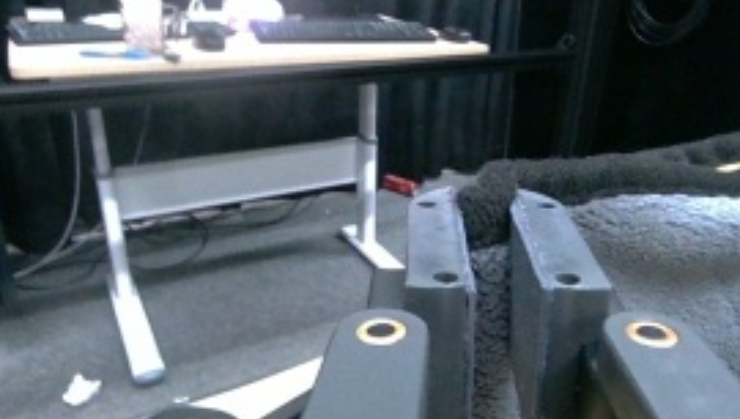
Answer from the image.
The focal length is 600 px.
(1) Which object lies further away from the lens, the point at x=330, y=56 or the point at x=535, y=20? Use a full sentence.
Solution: Looking at the point at x=330, y=56 and the point at x=535, y=20, the one further back is the point at x=535, y=20.
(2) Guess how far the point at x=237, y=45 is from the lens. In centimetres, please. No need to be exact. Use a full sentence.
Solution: Measured from the camera, the point at x=237, y=45 is 131 centimeters away.
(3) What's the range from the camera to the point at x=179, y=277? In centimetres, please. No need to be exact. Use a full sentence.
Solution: The point at x=179, y=277 appears at a camera distance of 180 centimeters.
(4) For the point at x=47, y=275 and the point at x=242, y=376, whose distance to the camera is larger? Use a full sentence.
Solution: Of the point at x=47, y=275 and the point at x=242, y=376, the one with the larger depth is the point at x=47, y=275.
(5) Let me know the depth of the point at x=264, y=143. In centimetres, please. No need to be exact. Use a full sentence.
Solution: The image puts the point at x=264, y=143 at a depth of 210 centimeters.
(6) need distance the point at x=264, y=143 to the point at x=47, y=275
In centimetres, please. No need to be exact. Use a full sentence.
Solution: In the real scene, the point at x=264, y=143 and the point at x=47, y=275 are separated by 76 centimeters, point to point.
